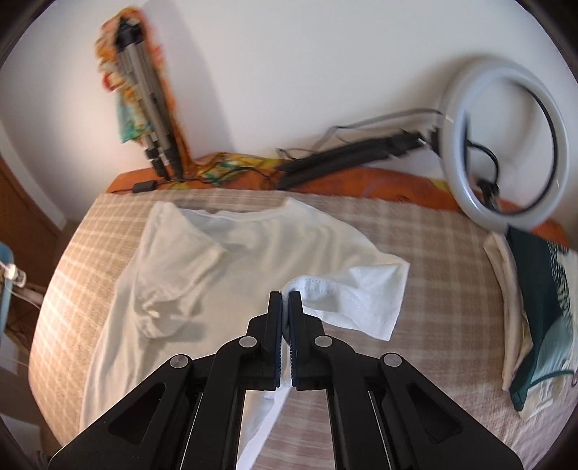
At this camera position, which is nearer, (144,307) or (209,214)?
(144,307)

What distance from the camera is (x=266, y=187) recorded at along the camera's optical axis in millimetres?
315

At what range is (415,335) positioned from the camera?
17.2cm

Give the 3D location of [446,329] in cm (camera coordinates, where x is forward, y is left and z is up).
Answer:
(16.7, -16.4, -9.0)

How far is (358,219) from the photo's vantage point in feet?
0.850

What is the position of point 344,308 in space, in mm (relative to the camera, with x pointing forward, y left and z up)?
(136, -39, -44)

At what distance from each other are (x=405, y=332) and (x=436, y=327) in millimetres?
37

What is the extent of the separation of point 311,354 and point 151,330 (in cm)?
19.6

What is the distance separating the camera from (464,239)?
0.219 m

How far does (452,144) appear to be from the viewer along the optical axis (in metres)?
0.190

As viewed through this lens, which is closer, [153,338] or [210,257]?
[153,338]

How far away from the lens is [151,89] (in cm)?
22.5

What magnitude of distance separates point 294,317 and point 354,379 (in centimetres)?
4.0

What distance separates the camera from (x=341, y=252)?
236mm

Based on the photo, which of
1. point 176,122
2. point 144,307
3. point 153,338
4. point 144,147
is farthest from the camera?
point 144,147

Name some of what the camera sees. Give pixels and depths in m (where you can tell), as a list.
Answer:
- ring light (505,144)
- bed (451,253): 0.213 m
- folded tripod (143,93): 0.222 m

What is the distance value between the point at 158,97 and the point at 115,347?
34.7 cm

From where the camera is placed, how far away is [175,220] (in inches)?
10.61
